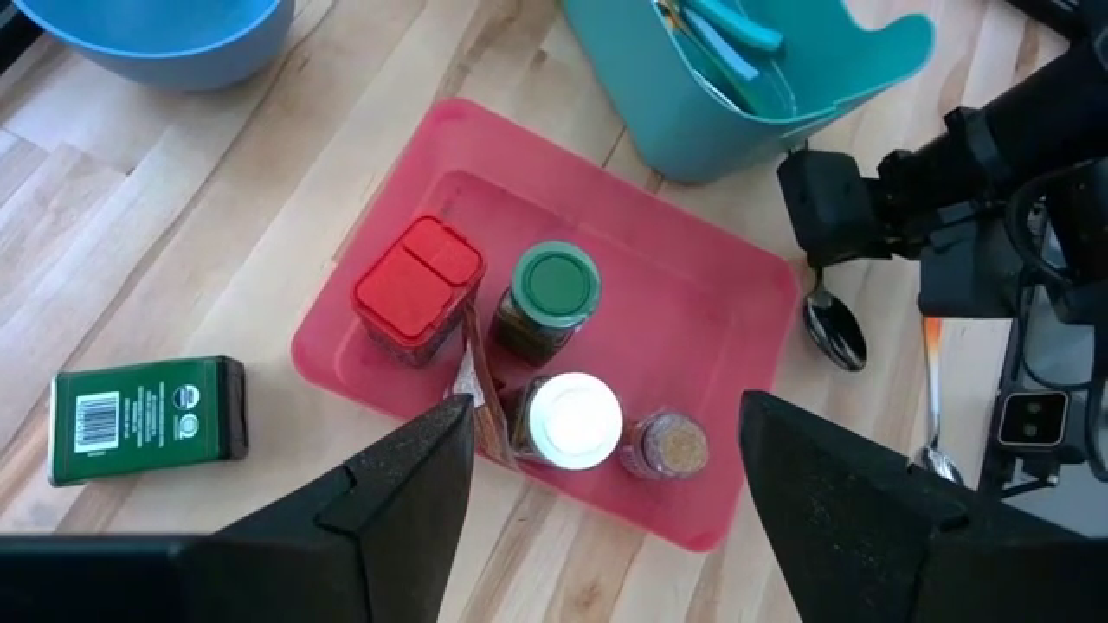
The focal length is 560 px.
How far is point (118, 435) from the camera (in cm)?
28.6
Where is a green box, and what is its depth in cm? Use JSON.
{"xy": [149, 416], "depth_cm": 29.2}
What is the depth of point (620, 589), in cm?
35.1
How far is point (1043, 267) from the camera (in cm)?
26.6
